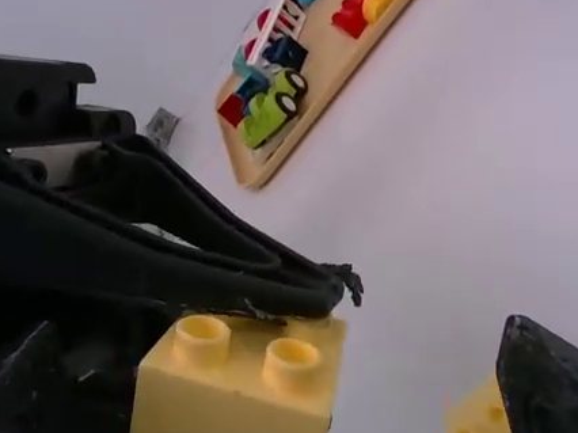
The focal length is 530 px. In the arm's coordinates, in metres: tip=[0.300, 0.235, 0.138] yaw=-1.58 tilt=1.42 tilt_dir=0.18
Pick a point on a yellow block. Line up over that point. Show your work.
Yellow block: pixel (229, 418)
Going straight down, the gripper lands at: (282, 348)
Offset right in the picture ≈ -0.006 m
Offset up in the picture ≈ -0.012 m
Picture right, in the arm's axes = (cos(yaw), sin(yaw)) = (cos(-1.58), sin(-1.58)) = (-0.009, -1.000)
Picture up, in the arm's axes = (-sin(yaw), cos(yaw)) = (1.000, -0.009)
Move = offset right × picture right + offset up × picture up = -0.006 × (-0.009, -1.000) + (-0.012) × (1.000, -0.009) = (-0.012, 0.006) m
Goal = tip + move = (0.300, 0.235) + (-0.012, 0.006) = (0.288, 0.241) m
Length of the move = √((-0.012)² + 0.006²) = 0.013 m
Lined up before the move (within 0.02 m)? 0.013 < 0.02, so yes
